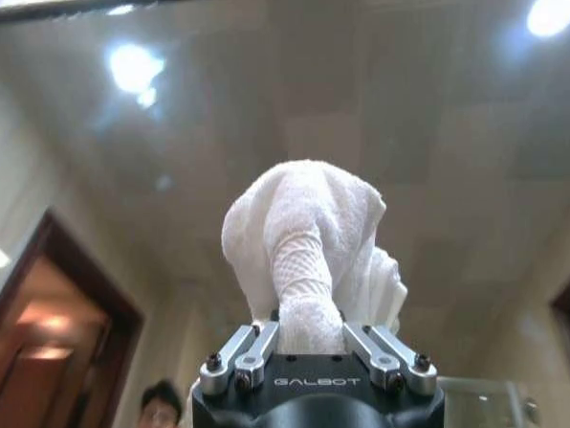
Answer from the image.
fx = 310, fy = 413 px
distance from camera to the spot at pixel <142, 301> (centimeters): 171.9
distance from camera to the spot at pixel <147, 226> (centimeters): 153.4
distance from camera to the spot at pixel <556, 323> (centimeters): 127.6
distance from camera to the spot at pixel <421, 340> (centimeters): 191.3
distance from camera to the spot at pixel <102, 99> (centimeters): 113.6
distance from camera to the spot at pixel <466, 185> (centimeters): 118.3
